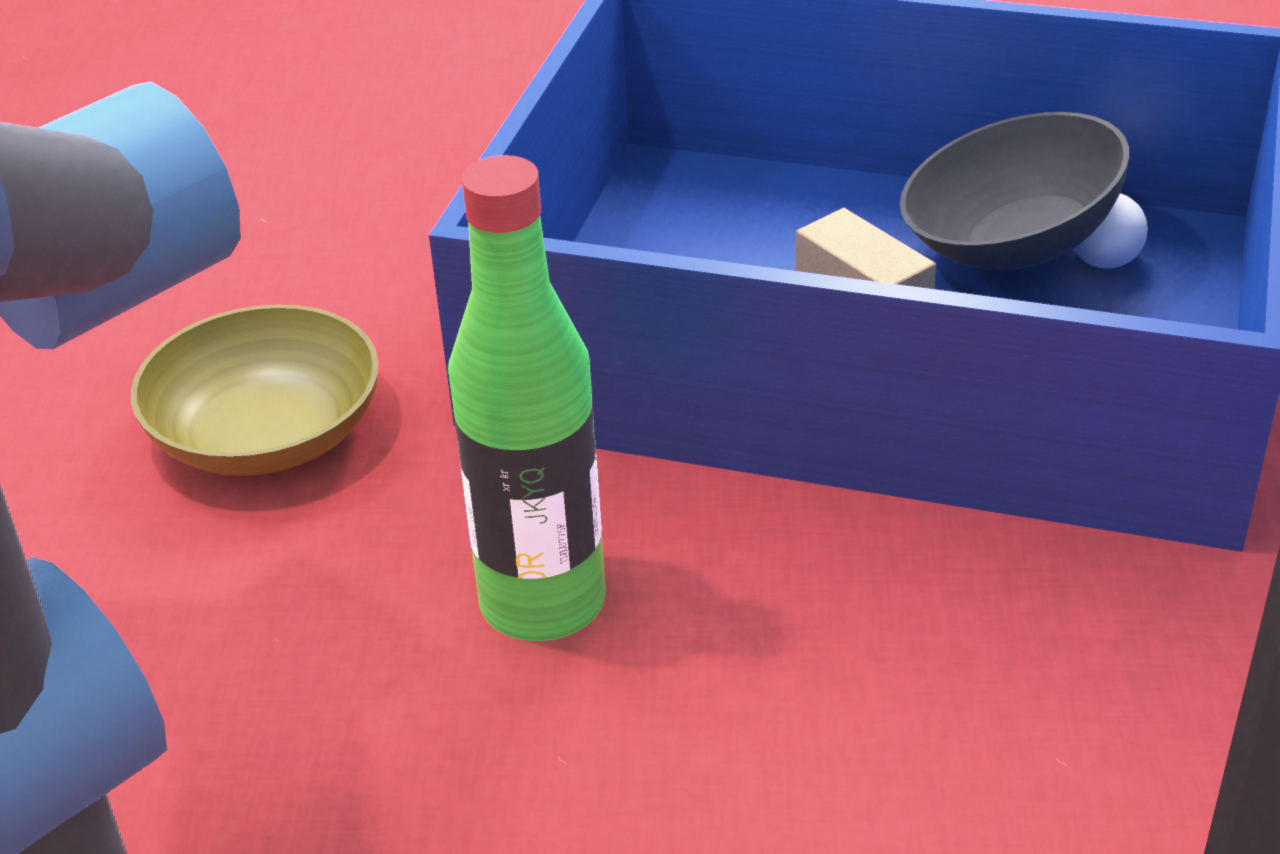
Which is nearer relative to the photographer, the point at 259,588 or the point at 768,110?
the point at 259,588

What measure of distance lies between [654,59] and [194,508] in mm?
410

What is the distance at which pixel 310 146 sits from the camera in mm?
1204

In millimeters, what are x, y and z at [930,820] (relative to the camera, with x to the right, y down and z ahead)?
(120, 162, 767)

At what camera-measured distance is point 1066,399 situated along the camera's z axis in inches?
33.68

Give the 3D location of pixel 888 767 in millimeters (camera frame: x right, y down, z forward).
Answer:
(105, 145, 790)

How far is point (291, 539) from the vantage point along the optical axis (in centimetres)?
91.5

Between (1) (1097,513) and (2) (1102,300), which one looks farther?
(2) (1102,300)

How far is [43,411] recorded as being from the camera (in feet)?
3.28

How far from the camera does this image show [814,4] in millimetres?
1088

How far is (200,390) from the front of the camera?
3.259 feet

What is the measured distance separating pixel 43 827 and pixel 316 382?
1.503 feet

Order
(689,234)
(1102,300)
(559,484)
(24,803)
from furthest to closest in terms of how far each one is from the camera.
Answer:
(689,234) > (1102,300) > (559,484) > (24,803)

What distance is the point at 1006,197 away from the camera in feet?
3.52

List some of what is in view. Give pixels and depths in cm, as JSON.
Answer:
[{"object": "ball", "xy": [1116, 236], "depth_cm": 103.1}, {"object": "bottle", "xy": [524, 420], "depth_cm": 77.2}]

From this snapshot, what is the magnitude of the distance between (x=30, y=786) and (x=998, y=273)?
666 millimetres

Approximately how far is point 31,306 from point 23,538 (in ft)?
0.82

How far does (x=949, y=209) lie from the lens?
106.7cm
